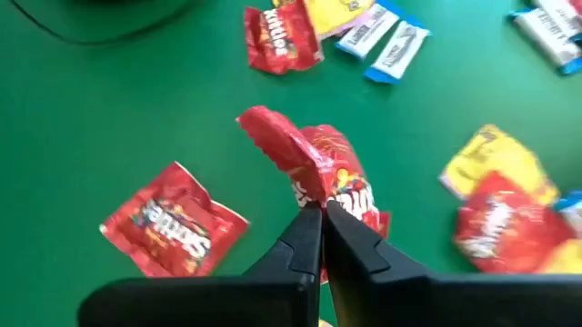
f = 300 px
width of the red candy packet at (173,228): 83 millimeters.
the red candy packet at (173,228) camera depth: 211 millimeters.
Euclidean the red candy packet at (173,228)–the yellow packet at (494,153): 274 millimeters.
